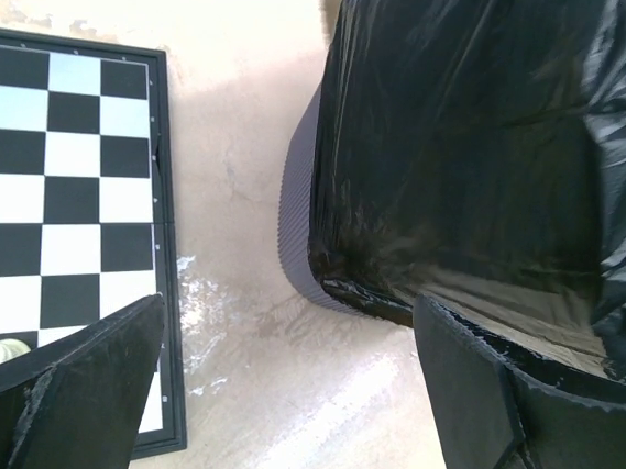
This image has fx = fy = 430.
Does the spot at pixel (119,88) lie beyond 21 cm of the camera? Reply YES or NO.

YES

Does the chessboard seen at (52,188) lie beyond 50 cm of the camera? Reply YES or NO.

NO

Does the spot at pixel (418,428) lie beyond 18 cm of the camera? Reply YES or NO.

YES

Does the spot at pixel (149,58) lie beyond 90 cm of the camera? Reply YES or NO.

NO

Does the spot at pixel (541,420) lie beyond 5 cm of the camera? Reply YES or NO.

YES

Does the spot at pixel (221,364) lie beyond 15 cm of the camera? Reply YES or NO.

YES

